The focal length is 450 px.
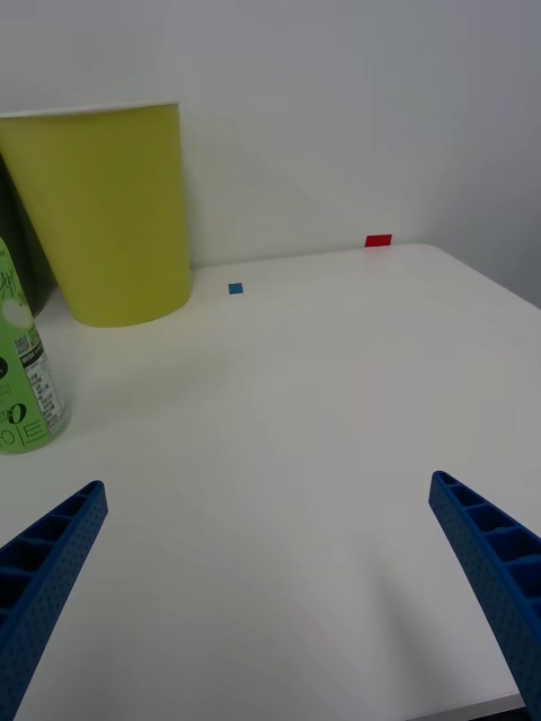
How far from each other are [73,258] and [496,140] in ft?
2.077

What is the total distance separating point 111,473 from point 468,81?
2.257ft

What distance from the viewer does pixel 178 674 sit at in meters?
0.207

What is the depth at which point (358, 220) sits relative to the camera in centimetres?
70.1

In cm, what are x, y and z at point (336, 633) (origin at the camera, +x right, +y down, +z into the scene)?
(3.5, 13.5, 21.8)

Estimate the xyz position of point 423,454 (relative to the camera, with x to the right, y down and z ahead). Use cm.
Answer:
(11.4, 6.6, 32.1)

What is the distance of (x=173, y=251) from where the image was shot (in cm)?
52.1

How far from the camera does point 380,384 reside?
1.310 ft

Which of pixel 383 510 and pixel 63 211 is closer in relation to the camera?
pixel 383 510

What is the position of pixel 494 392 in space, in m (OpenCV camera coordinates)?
(0.196, 0.025, 0.379)

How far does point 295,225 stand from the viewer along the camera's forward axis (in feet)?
2.260

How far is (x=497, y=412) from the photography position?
14.03 inches

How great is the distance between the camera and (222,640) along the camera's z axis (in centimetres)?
21.9

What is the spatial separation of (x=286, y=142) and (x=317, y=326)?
297 millimetres

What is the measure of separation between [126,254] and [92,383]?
15.0 centimetres

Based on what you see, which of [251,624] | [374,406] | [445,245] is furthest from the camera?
[445,245]

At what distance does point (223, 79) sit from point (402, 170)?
0.957 feet

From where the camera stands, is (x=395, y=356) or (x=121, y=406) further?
(x=395, y=356)

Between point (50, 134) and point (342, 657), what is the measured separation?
45.9 centimetres

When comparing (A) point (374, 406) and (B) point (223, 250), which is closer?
(A) point (374, 406)

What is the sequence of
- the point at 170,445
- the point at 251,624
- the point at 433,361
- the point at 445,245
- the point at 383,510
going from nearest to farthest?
the point at 251,624, the point at 383,510, the point at 170,445, the point at 433,361, the point at 445,245

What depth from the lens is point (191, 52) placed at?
55.1 cm

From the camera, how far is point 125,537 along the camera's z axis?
10.77 inches
